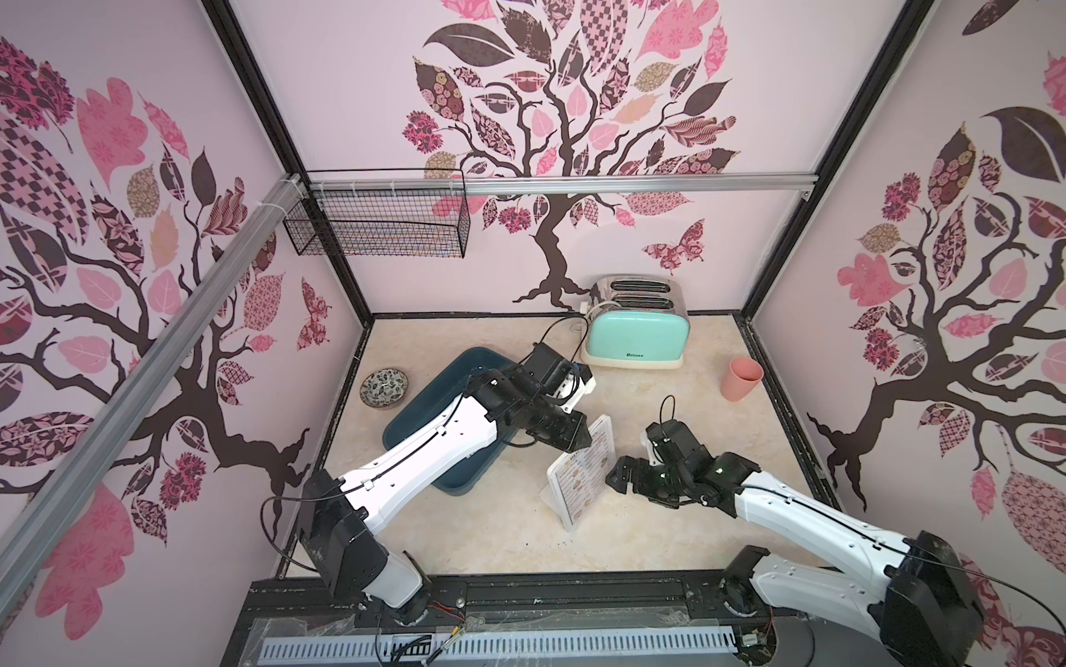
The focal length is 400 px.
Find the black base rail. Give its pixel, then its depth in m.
(586, 605), 0.754 m
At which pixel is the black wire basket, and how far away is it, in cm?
(366, 213), 96.3 cm
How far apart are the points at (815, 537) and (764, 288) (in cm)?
86.9
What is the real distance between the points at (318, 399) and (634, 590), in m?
0.814
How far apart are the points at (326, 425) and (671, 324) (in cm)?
92.2
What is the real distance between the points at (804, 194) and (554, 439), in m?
0.863
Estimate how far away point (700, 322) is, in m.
1.233
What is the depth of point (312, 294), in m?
0.996
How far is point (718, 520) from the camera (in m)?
0.853
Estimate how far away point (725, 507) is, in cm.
58.6
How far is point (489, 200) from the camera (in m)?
0.997
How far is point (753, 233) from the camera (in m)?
1.099
